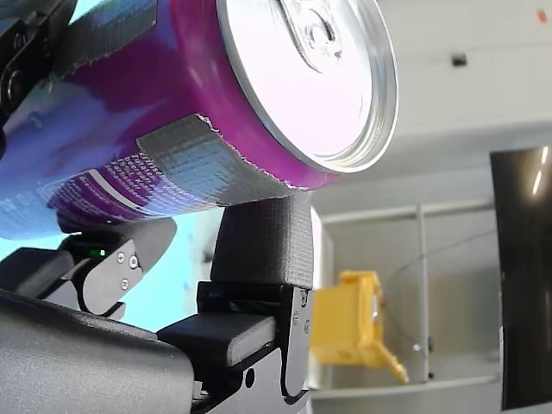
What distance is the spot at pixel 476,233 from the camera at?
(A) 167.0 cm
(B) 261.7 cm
A

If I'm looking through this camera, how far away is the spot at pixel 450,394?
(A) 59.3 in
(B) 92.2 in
A

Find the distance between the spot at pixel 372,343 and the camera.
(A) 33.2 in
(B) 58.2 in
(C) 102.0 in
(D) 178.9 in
B

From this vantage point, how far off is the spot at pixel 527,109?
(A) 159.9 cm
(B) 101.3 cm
A

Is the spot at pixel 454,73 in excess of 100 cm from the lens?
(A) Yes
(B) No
A

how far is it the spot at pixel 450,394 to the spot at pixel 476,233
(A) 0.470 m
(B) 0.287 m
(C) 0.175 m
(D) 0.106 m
A

